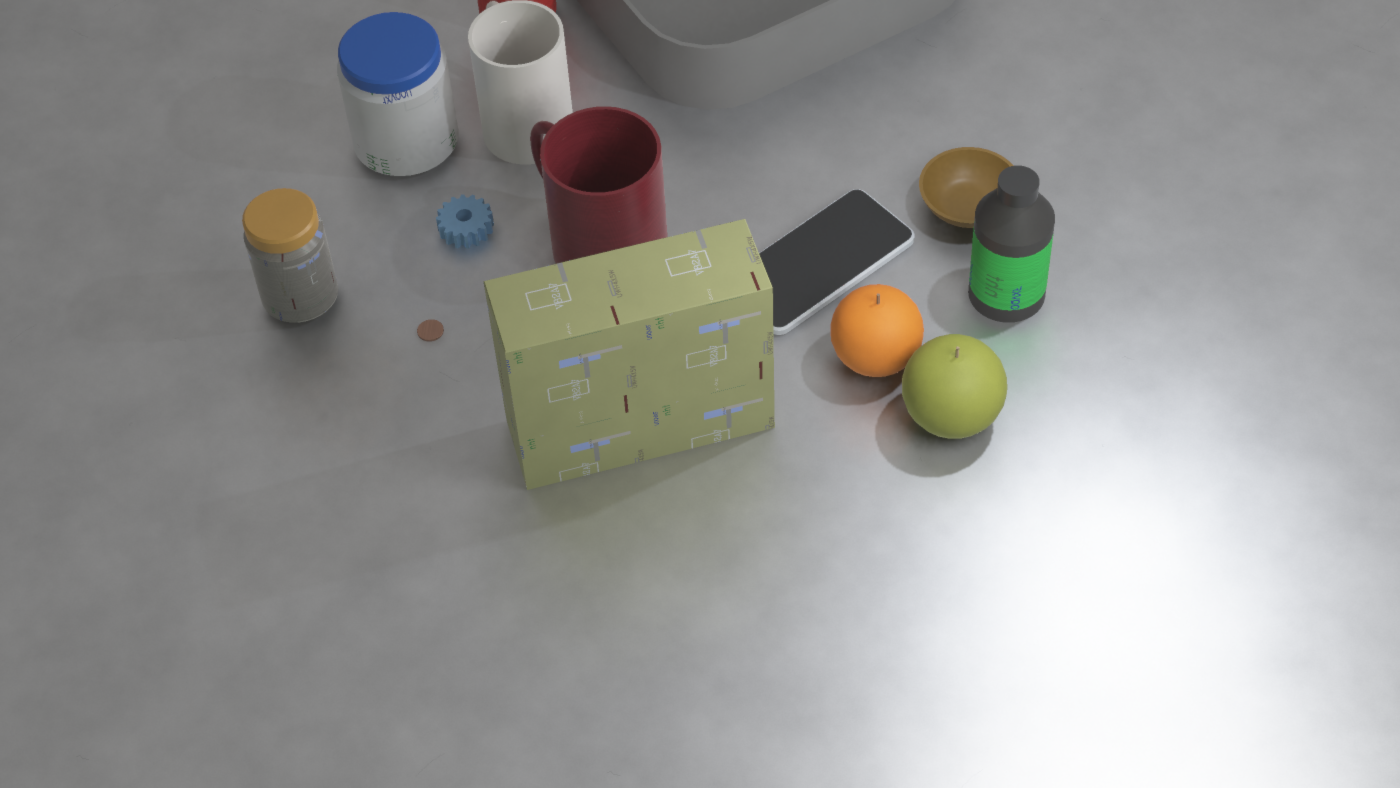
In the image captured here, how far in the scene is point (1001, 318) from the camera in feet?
5.923

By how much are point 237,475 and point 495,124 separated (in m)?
0.359

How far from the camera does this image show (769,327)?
5.444 ft

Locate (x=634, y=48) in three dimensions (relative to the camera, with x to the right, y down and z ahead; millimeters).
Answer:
(-54, -285, 1962)

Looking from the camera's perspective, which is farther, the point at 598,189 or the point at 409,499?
the point at 598,189

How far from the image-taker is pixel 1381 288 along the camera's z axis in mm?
1816

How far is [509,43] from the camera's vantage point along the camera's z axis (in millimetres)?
1912

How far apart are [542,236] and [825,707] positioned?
47.7 centimetres

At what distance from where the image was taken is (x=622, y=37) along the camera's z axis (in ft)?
6.484

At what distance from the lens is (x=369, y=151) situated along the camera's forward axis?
74.79 inches

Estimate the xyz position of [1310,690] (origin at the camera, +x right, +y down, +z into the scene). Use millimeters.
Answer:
(413, 201, 1608)

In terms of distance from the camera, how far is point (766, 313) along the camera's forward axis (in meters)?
1.646

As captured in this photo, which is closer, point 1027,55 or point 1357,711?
point 1357,711

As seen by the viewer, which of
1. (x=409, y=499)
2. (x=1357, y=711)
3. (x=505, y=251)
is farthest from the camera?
(x=505, y=251)

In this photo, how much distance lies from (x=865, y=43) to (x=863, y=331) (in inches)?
13.83

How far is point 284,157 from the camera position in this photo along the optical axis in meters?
1.938

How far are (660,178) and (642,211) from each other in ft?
0.094
